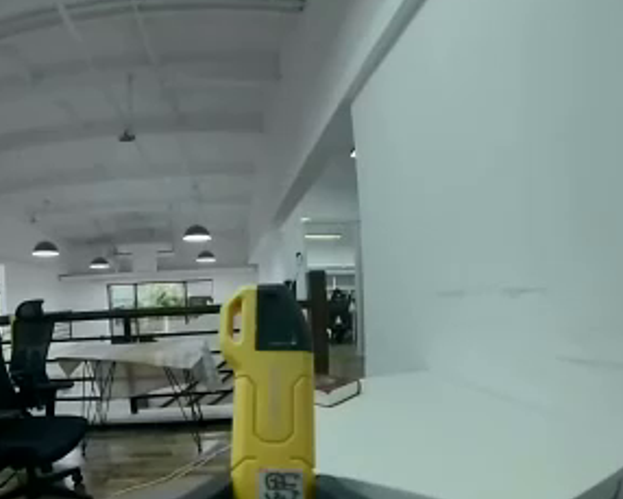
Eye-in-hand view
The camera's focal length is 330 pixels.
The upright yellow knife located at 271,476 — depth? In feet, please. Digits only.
0.3
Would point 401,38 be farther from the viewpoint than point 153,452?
no
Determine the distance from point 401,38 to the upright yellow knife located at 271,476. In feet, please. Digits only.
5.4
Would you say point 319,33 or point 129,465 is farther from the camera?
point 319,33
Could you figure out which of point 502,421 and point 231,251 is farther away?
point 231,251
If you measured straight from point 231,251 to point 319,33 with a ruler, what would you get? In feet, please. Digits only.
14.6
